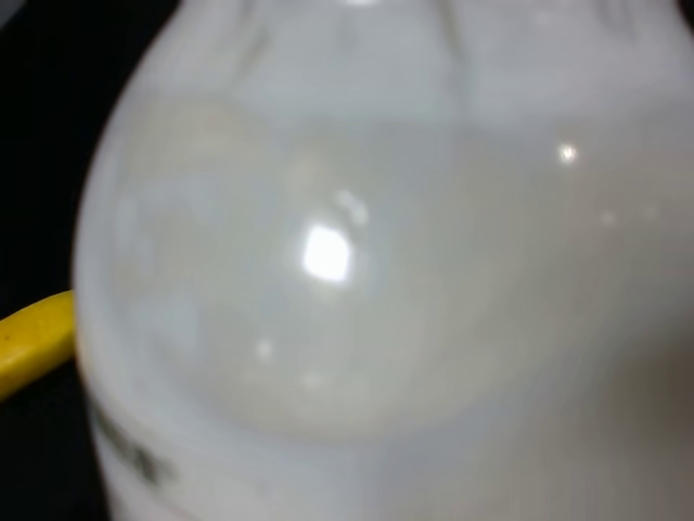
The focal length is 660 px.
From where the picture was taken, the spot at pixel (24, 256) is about 0.38 m away.
